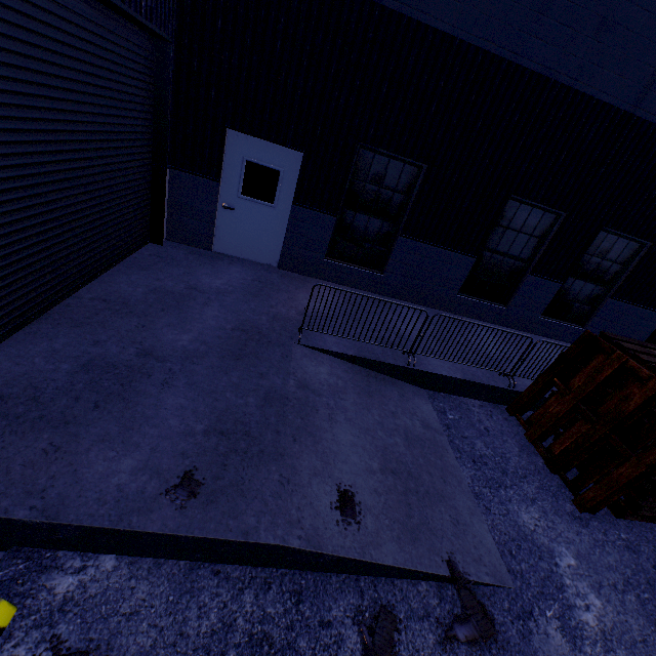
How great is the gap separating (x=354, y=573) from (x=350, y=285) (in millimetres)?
6037

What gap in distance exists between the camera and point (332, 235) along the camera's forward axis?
7.45 meters

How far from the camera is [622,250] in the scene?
26.6 ft

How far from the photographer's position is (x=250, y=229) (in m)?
7.32

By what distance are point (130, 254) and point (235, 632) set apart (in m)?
6.00

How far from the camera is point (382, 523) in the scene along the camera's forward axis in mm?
3230

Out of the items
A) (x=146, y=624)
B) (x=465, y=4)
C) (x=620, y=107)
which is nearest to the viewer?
(x=146, y=624)

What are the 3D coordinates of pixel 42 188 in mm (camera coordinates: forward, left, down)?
(3645, 3172, -1555)

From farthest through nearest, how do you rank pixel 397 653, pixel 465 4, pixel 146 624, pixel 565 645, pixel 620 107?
1. pixel 620 107
2. pixel 465 4
3. pixel 565 645
4. pixel 397 653
5. pixel 146 624

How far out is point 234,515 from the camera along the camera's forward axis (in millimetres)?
2736

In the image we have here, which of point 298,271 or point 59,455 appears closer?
point 59,455

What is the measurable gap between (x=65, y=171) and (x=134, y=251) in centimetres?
244

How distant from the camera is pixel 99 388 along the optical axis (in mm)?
3416

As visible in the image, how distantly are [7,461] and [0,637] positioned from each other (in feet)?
3.71

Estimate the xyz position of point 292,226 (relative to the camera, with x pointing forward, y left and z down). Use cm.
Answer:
(725, 78, -225)

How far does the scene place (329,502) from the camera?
10.4ft

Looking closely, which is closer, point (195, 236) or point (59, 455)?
point (59, 455)

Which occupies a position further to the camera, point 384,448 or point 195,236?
point 195,236

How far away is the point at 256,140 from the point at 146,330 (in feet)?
14.4

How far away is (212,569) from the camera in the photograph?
270 centimetres

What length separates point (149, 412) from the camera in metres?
3.35

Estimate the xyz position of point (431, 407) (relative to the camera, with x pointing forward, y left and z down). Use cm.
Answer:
(546, -171, 132)

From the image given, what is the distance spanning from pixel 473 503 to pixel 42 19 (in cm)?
689
